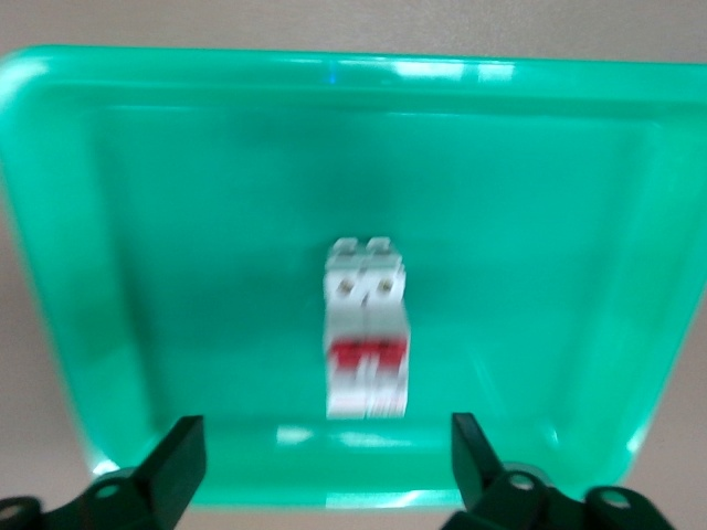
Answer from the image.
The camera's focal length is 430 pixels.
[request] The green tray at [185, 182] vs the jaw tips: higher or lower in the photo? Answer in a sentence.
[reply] The green tray at [185, 182] is higher in the photo.
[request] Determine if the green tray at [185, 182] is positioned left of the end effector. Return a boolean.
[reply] true
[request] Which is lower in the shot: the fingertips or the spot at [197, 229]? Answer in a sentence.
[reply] The fingertips are lower in the shot.
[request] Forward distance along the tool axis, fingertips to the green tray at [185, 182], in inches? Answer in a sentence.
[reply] In the pointing direction, the distance still to close between the jaws and the green tray at [185, 182] is 2.6 inches.
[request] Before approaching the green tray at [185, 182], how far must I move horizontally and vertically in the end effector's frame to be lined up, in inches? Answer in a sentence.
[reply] To center the green tray at [185, 182] on the tool axis, the gripper moves 3.0 inches to the left and 3.8 inches up.
